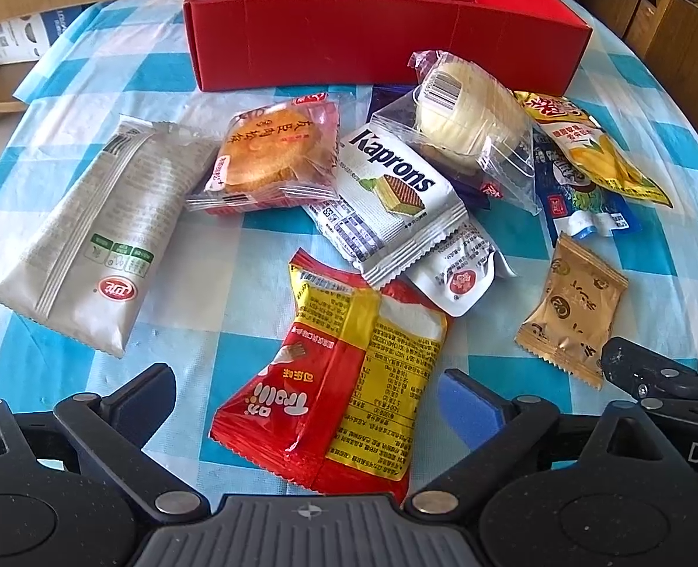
- Quick one: the white bun at pixel x=468, y=124 or the red-yellow packet at pixel x=340, y=381, which is farther out from the camera?
- the white bun
- Tell me how far it is between the long silver pack at pixel x=106, y=229 and the gold packet at pixel x=573, y=311. (Unit: cm)
- 22.7 cm
- Measure the straight-line distance from the empty red box at pixel x=368, y=37 to the round cake at pixel x=275, y=153. (Unit: cm)
- 12.0 cm
- Quick sanity check: the gold packet at pixel x=573, y=311 more than 40 cm out from the camera? Answer yes or no.
- no
